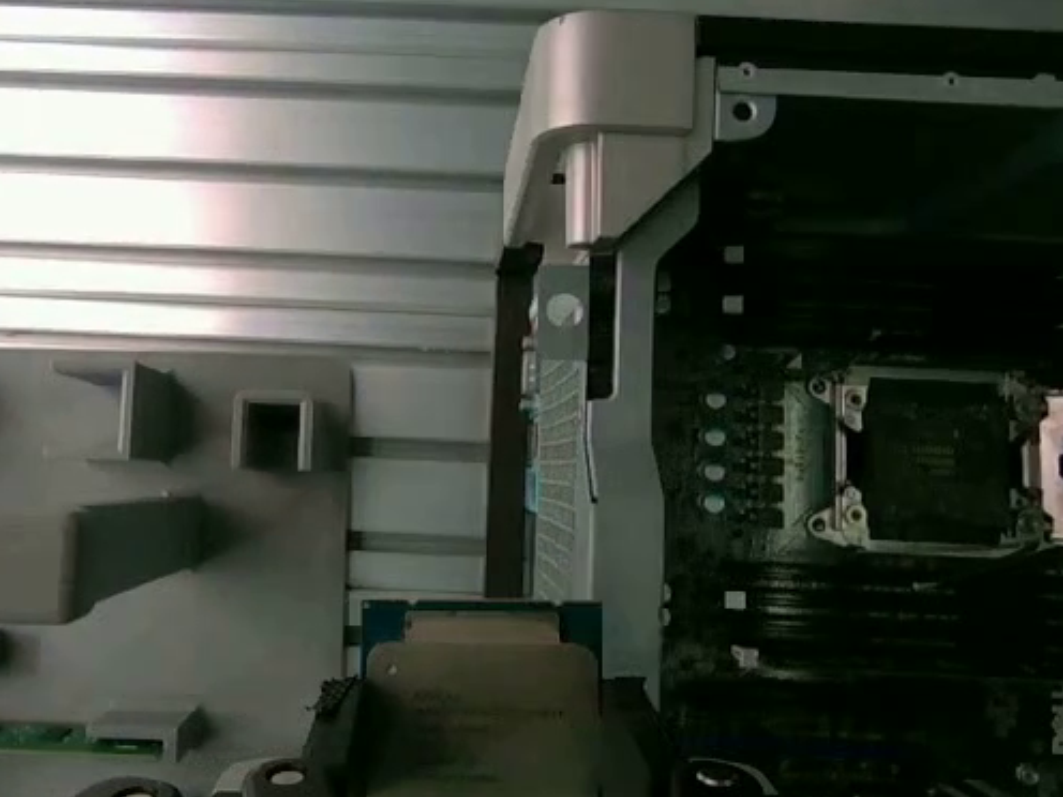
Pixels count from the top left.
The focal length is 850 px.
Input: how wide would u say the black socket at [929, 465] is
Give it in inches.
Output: Approx. 2.4 in
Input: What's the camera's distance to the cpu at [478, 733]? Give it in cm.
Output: Approx. 15.1 cm
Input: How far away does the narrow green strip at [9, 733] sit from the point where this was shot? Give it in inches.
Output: Approx. 13.1 in
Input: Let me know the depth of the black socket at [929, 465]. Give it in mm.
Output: Approx. 337 mm
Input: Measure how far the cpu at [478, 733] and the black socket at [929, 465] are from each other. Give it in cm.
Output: Approx. 26.7 cm
